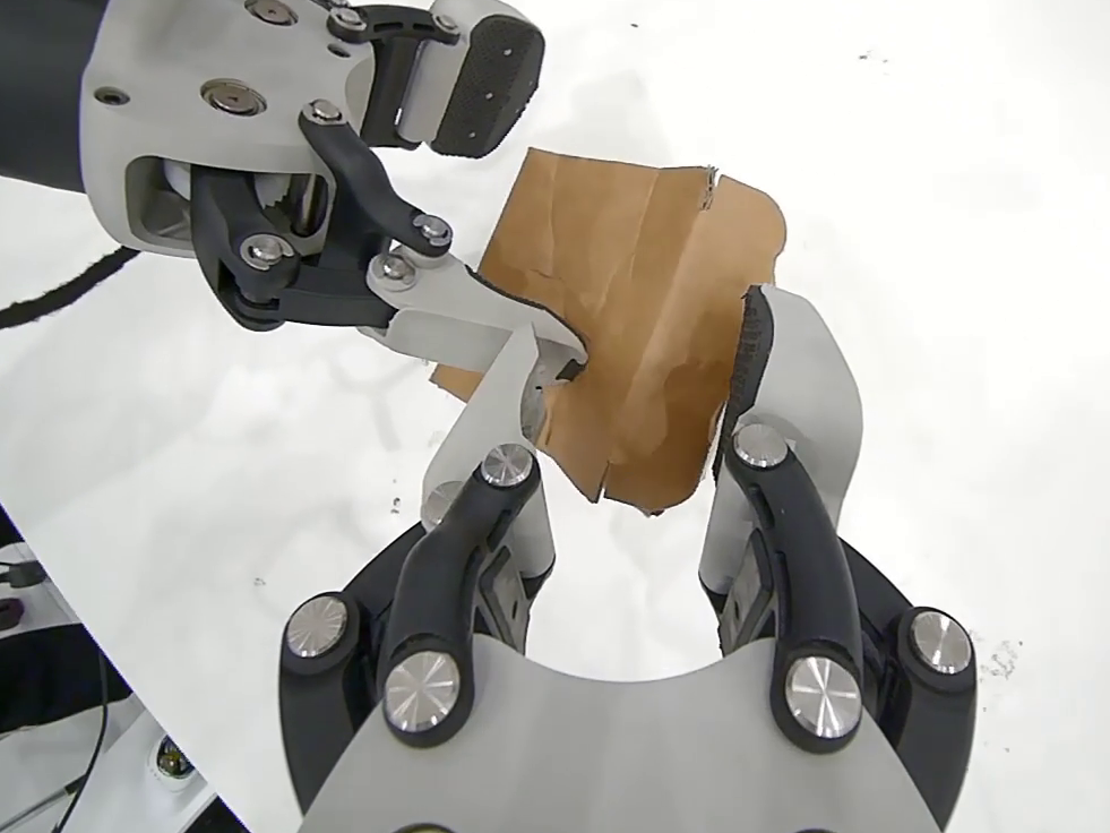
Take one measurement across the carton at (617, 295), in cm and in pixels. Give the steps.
True size ~ 8.4 cm
Opposite edges: (556, 463), (664, 168)
Apparent size = sqrt((664 - 556)**2 + (463 - 168)**2) = 314 px
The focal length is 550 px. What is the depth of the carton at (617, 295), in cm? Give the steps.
Distance = focal length * true size / apparent size = 550 * 8.4 / 314 = 14.7 cm
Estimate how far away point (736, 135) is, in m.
0.25
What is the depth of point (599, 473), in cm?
13.5
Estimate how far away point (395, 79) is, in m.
0.17
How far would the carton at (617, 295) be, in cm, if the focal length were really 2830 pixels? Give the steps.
Distance = focal length * true size / apparent size = 2830 * 8.4 / 314 = 75.7 cm
